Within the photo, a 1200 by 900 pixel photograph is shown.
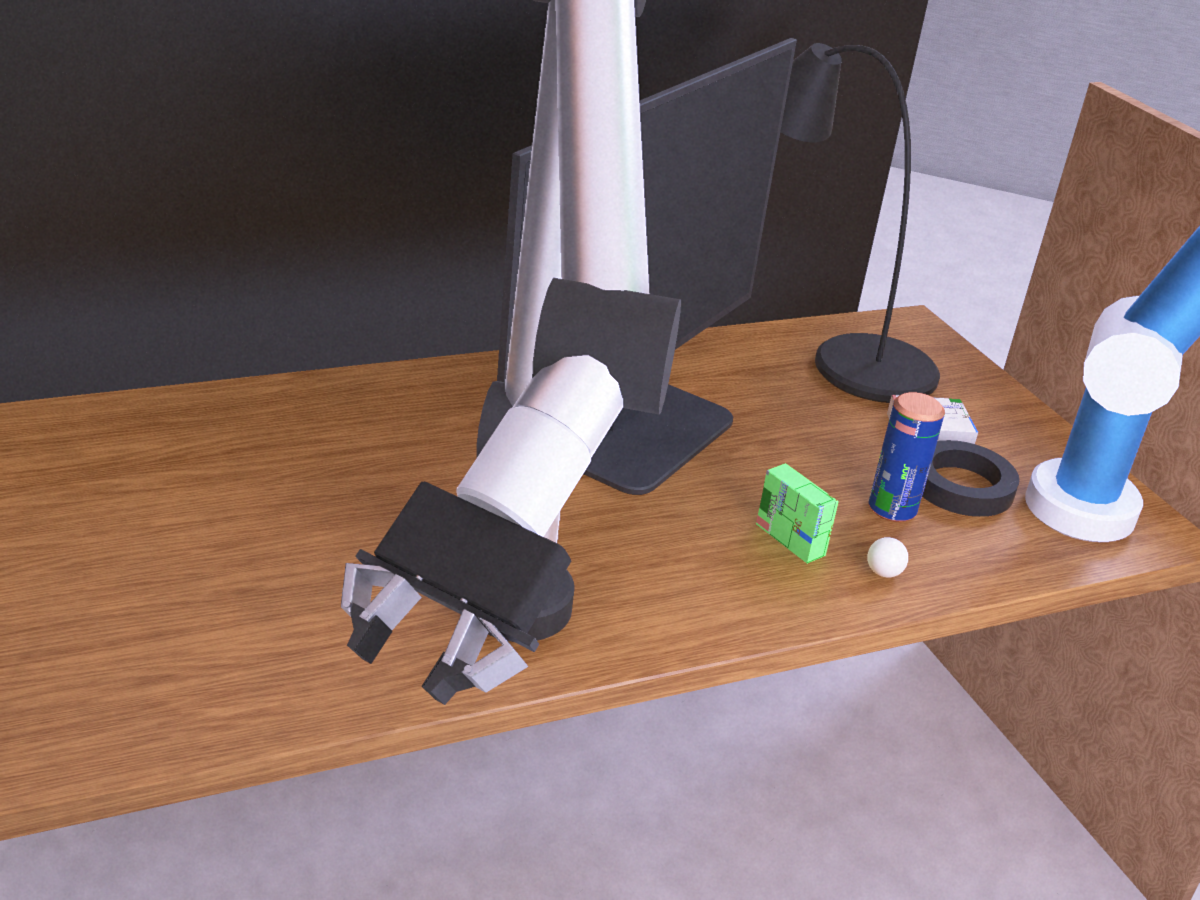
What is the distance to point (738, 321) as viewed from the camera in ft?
6.598

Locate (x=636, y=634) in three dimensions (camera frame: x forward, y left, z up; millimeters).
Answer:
(1258, -34, -170)

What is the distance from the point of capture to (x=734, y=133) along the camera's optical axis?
148.1cm

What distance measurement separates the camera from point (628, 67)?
3.115 ft

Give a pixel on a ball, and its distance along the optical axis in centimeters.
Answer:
(887, 557), 134.5 centimeters

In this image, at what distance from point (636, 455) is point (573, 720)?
2.444ft

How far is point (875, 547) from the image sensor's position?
4.447 feet

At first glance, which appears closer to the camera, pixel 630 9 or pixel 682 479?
pixel 630 9

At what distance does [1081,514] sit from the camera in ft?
4.736

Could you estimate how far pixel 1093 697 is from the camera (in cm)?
197.4

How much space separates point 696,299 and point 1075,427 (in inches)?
17.17

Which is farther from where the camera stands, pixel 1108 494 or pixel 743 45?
pixel 743 45

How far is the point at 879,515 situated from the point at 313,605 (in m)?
0.601

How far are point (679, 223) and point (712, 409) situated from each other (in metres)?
0.245

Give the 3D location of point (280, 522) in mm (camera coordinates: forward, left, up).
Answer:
(1345, 315, -71)

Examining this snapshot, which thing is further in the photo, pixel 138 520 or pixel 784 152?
pixel 784 152

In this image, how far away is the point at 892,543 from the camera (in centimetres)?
135.2

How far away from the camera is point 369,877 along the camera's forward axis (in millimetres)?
1823
